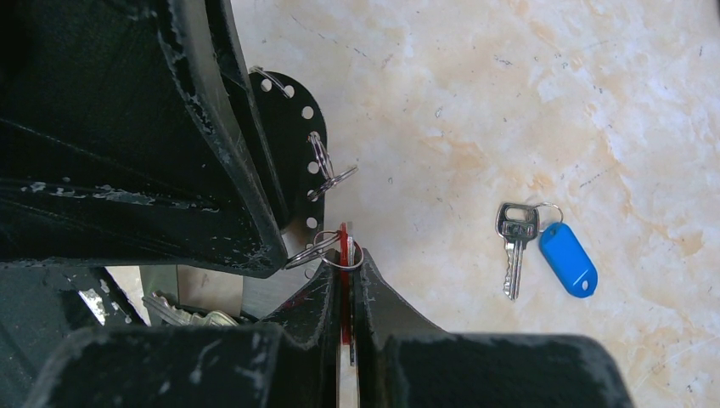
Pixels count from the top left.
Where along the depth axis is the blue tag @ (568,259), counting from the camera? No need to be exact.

It's roughly 20 cm from the lens.

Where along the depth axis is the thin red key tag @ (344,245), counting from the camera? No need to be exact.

It's roughly 13 cm from the lens.

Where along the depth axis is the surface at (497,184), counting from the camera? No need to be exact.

It's roughly 20 cm from the lens.

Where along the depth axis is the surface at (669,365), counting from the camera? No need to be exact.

It's roughly 22 cm from the lens.

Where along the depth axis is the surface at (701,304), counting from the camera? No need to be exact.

It's roughly 23 cm from the lens.

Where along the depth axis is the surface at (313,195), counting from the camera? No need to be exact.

It's roughly 13 cm from the lens.

